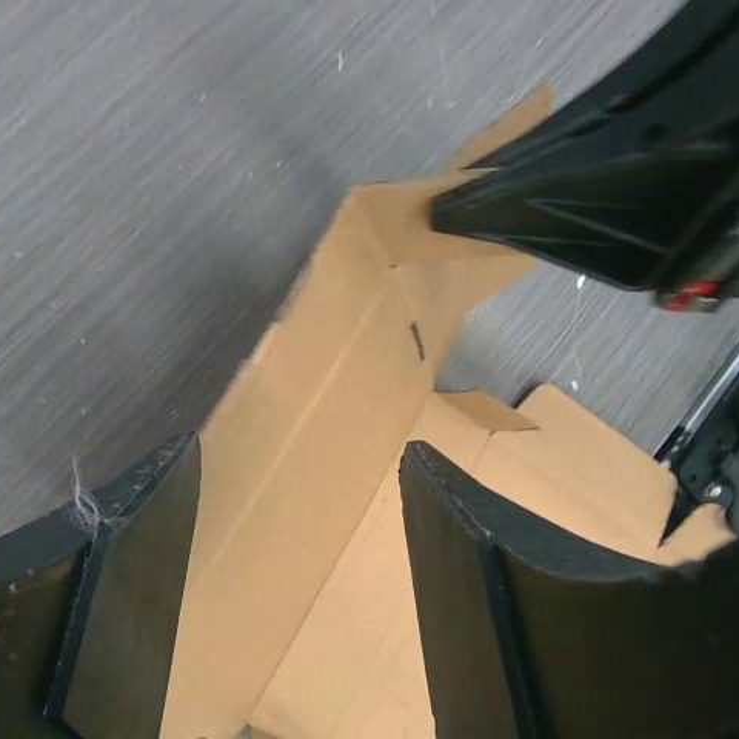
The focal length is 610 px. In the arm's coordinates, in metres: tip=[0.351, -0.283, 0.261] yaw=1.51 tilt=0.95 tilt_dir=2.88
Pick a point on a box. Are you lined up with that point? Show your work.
Box: at (299, 647)
Going straight down, the gripper lands at: (244, 427)
Error right in the image: about 0.075 m
Error up in the image: about -0.156 m
Image right, in the arm's axes = (cos(yaw), sin(yaw)) = (cos(1.51), sin(1.51)) = (0.061, 0.998)
Image up, in the arm's axes = (-sin(yaw), cos(yaw)) = (-0.998, 0.061)
Move = error right * image right + error up * image up = 0.075 * (0.061, 0.998) + (-0.156) * (-0.998, 0.061) = (0.160, 0.065) m
New position = tip + move = (0.351, -0.283) + (0.160, 0.065) = (0.511, -0.218) m
Length of the move = sqrt(0.160^2 + 0.065^2) = 0.173 m
Lined up (within 0.02 m)? 0.173 >= 0.02, so no
